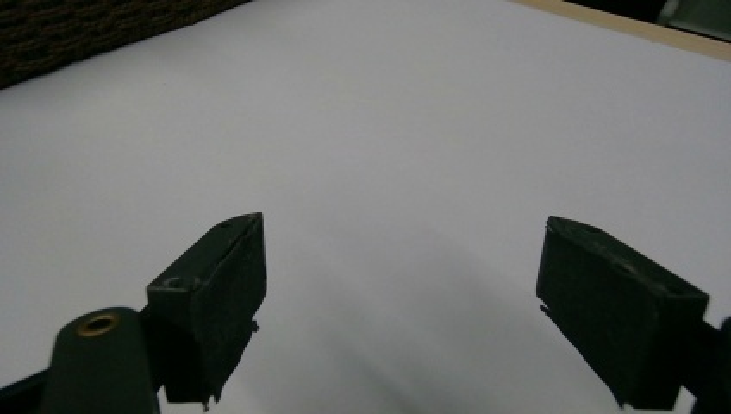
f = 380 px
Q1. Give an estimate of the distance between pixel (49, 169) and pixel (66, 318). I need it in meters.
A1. About 0.120 m apart.

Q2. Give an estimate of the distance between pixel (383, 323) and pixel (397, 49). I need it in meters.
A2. About 0.248 m apart.

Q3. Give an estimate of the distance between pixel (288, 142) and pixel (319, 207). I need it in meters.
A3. About 0.062 m apart.

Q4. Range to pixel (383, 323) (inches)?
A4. 6.7 in, roughly.

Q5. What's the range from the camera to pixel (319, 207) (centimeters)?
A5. It's roughly 21.4 cm from the lens.

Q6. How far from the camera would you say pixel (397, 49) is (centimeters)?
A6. 32.7 cm.

